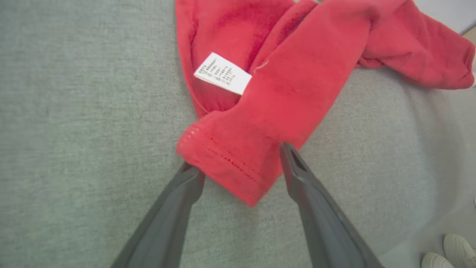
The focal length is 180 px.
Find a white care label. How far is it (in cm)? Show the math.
Pixel: (222, 73)
Endpoints: (202, 63), (246, 86)
Apparent size = √((246 − 202)² + (86 − 63)²) = 50 px
Real size ≈ 3.4 cm
Distance from the camera = focal length × real size / apparent size = 180 × 3.4 / 50 = 12.2 cm
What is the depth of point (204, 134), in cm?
10.2
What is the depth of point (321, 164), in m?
0.149
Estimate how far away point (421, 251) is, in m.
0.171
